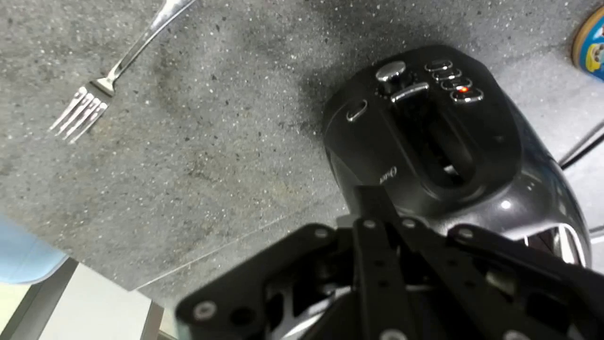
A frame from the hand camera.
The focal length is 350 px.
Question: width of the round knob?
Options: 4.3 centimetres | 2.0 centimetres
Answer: 2.0 centimetres

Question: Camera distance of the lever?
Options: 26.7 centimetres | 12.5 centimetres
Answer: 26.7 centimetres

